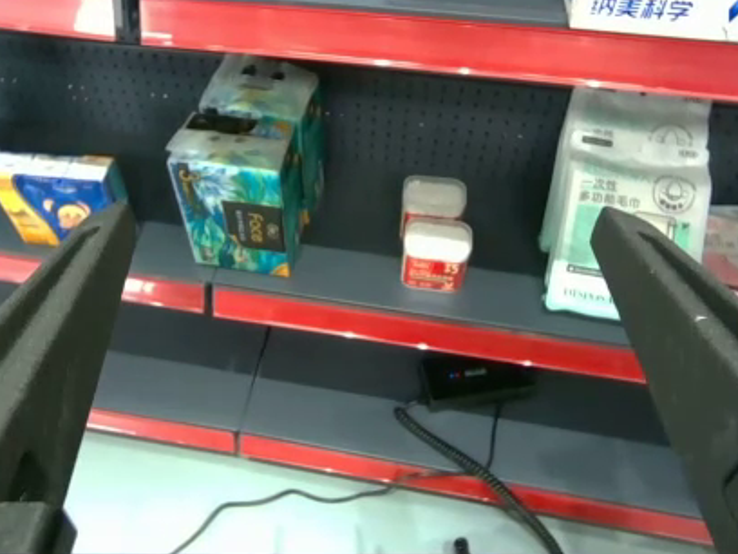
To pick up the teal box at (234,171), how wide is it across? Report lengths in cm.
14.5cm
Depth of the teal box at (234,171) from the viewer? Report lengths in cm.
63.4cm
